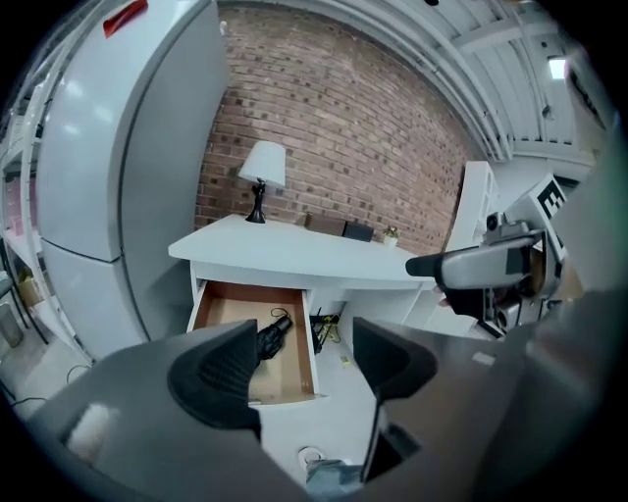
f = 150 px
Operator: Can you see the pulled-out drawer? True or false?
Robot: true
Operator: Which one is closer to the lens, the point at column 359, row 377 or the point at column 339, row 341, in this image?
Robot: point at column 359, row 377
